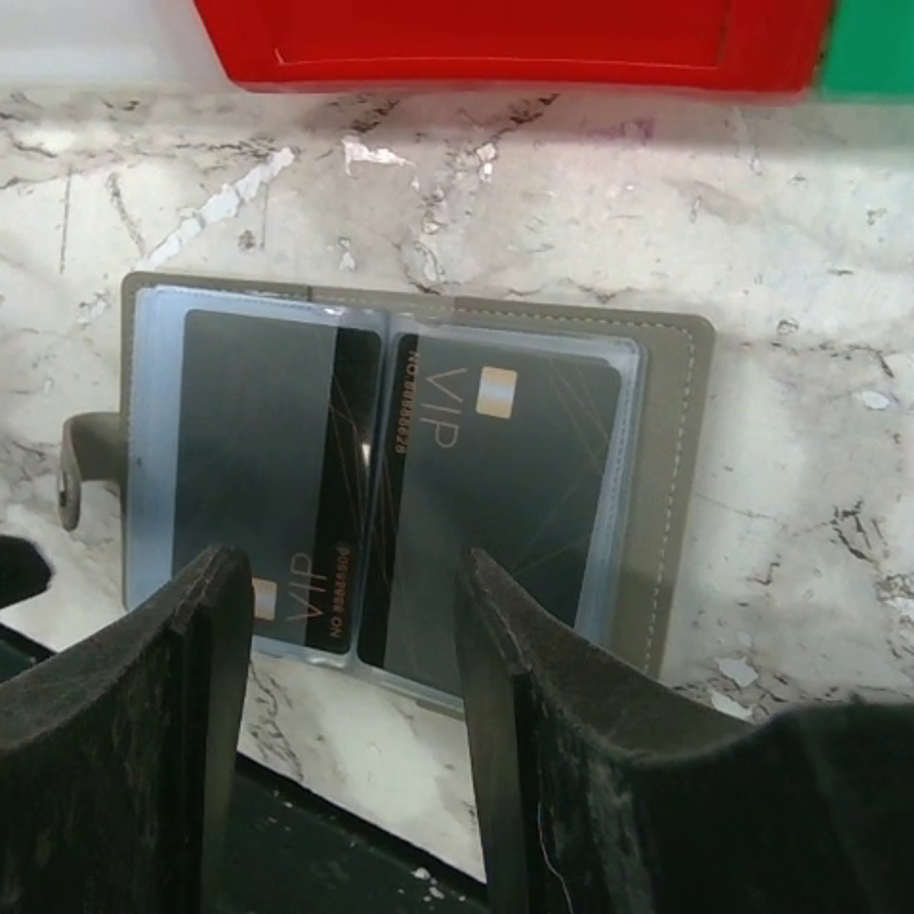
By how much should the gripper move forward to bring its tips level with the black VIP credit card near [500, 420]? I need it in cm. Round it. 5 cm
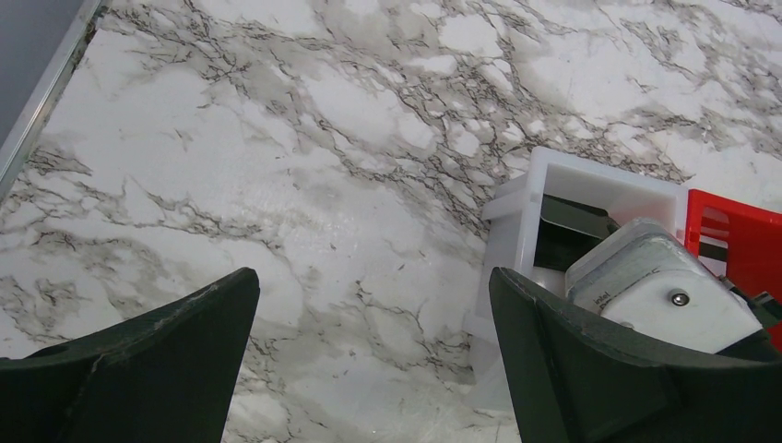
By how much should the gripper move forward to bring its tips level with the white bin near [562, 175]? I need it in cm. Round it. 12 cm
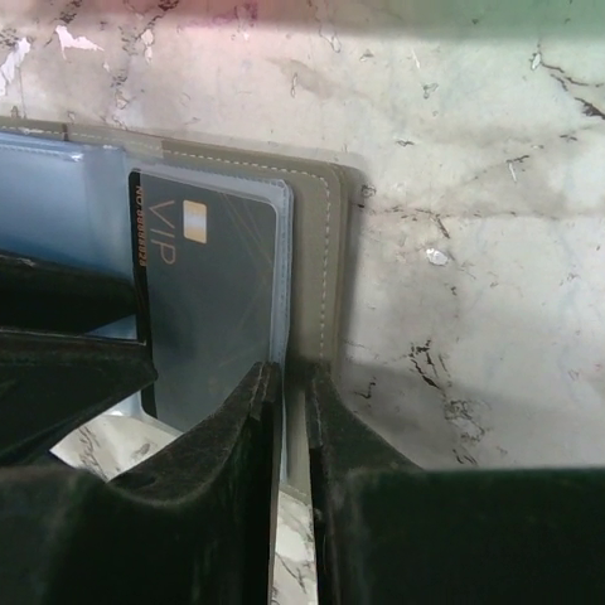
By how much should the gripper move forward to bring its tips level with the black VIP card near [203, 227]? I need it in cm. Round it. 3 cm
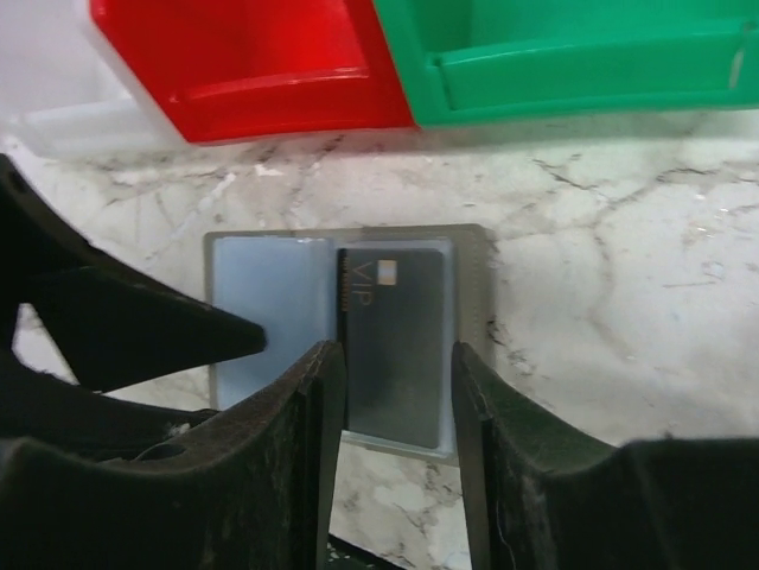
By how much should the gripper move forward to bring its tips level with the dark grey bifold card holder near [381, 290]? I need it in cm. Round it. 7 cm
